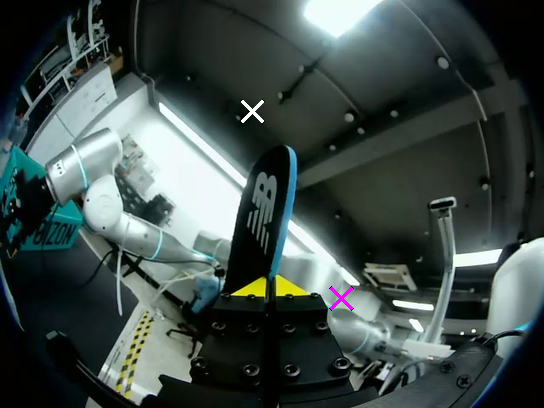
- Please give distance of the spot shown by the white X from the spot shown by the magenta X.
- 4.69 m
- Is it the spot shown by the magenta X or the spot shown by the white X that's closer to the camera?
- The spot shown by the white X
